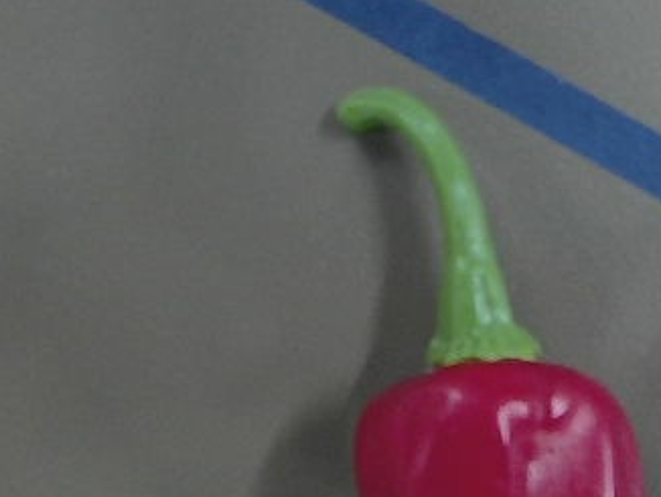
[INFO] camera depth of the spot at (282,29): 16.9 centimetres
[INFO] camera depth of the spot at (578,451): 12.7 centimetres
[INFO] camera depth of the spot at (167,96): 17.3 centimetres
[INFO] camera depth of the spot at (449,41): 16.6 centimetres
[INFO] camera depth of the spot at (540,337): 16.8 centimetres
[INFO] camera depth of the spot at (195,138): 17.3 centimetres
